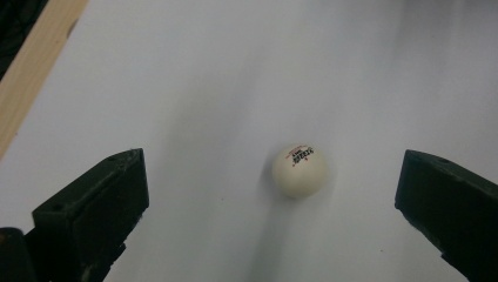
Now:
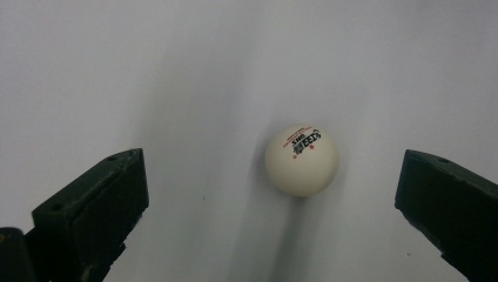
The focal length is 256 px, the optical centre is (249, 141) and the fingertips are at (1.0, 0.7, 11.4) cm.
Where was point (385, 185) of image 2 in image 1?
[369, 189]
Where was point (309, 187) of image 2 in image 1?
[305, 189]
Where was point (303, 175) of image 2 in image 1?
[300, 179]
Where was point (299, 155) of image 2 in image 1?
[296, 164]
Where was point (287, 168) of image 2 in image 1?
[287, 174]
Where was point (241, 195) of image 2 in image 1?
[251, 198]
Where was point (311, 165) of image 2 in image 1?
[306, 171]
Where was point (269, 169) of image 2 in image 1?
[274, 176]
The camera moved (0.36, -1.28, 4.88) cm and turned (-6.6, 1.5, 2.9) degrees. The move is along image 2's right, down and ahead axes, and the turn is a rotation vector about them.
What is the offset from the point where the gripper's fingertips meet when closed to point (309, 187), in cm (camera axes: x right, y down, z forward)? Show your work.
Match in image 1: (305, 189)
Lens distortion: small
With the camera's turn undone = (305, 189) rotated by (6.6, -1.5, -2.9) degrees = (299, 156)
Disparity in y = 156 - 187 = -31 px
Pixels from centre = 156 - 141 = 15 px
Depth = (focal length * move down - pixels from centre * move ahead) / disparity = (256 * (-1.28) - 15 * 4.88) / (-31) = (-327.68 - 73.2) / (-31) = -400.88 / (-31) = 12.9 cm
Right of the camera = (x - centre x) * depth / focal length = (309 - 249) * 12.9 / 256 = 3.0 cm
Down from the camera = (y - centre y) * depth / focal length = (187 - 141) * 12.9 / 256 = 2.3 cm
From the fingertips = (right, down, depth) - fingertips = (3.0, 2.3, 12.9) - (1.0, 0.7, 11.4) = (2.0, 1.6, 1.5) cm
Would the fingertips close on that exact spot? no
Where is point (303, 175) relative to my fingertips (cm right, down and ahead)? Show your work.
Match in image 1: (300, 179)
Lens distortion: small
With the camera's turn undone = (300, 179) rotated by (6.6, -1.5, -2.9) degrees = (294, 147)
Disparity in y = 147 - 175 = -28 px
Pixels from centre = 147 - 141 = 6 px
Depth = (focal length * move down - pixels from centre * move ahead) / disparity = (256 * (-1.28) - 6 * 4.88) / (-28) = (-327.68 - 29.28) / (-28) = -356.96 / (-28) = 12.7 cm
Right of the camera = (x - centre x) * depth / focal length = (303 - 249) * 12.7 / 256 = 2.7 cm
Down from the camera = (y - centre y) * depth / focal length = (175 - 141) * 12.7 / 256 = 1.7 cm
From the fingertips = (right, down, depth) - fingertips = (2.7, 1.7, 12.7) - (1.0, 0.7, 11.4) = (1.7, 1.0, 1.3) cm
Would the fingertips close on that exact spot? maybe
